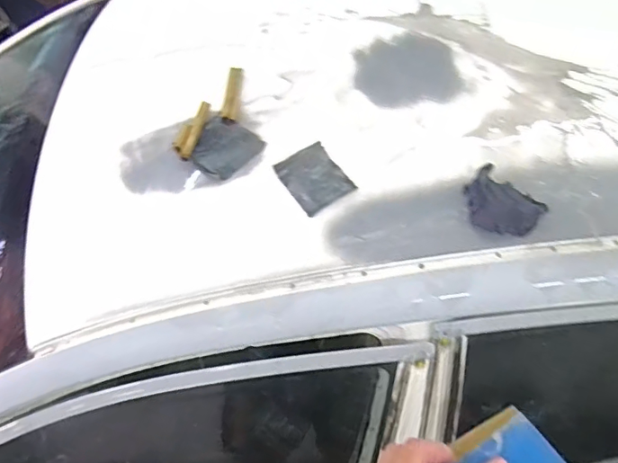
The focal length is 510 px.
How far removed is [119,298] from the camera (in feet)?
2.50

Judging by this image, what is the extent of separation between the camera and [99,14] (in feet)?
4.08

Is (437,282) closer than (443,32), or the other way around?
(437,282)

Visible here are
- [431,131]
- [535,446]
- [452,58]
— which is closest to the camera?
[535,446]

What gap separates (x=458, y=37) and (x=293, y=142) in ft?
1.33

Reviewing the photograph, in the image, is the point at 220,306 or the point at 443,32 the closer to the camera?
the point at 220,306

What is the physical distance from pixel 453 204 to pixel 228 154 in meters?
0.38

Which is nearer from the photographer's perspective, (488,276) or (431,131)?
(488,276)

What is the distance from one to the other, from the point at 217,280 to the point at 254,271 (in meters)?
0.06

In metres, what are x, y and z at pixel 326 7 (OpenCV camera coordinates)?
(0.036, -0.466, 1.065)

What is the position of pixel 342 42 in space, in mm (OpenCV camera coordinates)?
(64, -361, 976)

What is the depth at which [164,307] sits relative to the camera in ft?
2.44

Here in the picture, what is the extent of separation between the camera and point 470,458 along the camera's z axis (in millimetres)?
394

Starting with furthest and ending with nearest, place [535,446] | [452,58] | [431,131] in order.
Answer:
[452,58]
[431,131]
[535,446]

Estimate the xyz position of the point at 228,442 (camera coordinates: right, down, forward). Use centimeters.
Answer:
(-16.2, 42.3, 102.0)

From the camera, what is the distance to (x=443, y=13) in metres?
1.02

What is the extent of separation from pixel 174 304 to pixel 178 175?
9.03 inches

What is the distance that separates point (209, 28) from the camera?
112.9cm

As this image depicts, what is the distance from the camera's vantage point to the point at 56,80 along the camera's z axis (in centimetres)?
112.9

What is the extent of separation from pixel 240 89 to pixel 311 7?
288 millimetres

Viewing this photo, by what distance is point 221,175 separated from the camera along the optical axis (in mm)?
841

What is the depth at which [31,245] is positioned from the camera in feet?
2.74

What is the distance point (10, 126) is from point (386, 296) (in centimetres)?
87.5
